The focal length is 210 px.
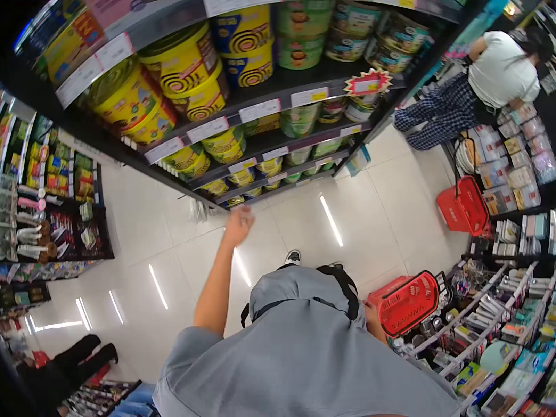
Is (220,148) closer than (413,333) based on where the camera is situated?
Yes

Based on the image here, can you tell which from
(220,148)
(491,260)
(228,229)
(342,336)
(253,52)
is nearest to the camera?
(342,336)

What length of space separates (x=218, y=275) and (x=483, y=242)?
207.0 centimetres

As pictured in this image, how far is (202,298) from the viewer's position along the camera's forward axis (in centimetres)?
41.2

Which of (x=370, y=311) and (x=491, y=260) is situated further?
(x=491, y=260)

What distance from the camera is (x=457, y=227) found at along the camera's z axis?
122.0cm

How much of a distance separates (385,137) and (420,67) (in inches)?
45.63

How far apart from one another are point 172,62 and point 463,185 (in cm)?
202.2

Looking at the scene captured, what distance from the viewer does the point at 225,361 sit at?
0.204 metres

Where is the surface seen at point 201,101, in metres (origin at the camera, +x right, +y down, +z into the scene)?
(-0.163, -0.217, 0.380)

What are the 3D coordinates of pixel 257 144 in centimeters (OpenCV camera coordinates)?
(-9.7, -29.3, 94.4)

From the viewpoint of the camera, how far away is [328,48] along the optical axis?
0.432 meters

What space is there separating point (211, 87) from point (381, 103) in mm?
593

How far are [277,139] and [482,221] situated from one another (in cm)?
158.5

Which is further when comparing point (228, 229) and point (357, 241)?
point (357, 241)

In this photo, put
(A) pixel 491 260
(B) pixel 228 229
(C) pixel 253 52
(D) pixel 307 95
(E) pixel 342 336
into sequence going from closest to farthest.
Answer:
1. (E) pixel 342 336
2. (C) pixel 253 52
3. (D) pixel 307 95
4. (B) pixel 228 229
5. (A) pixel 491 260

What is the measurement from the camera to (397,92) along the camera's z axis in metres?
0.538

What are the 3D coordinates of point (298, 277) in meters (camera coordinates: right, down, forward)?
(0.052, 0.181, 0.537)

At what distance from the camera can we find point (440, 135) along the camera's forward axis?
1.118 m

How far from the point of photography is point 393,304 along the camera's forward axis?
4.440 feet

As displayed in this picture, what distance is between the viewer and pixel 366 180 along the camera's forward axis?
4.945 feet

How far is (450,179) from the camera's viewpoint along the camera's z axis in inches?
55.33

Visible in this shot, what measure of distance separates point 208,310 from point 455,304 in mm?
1734
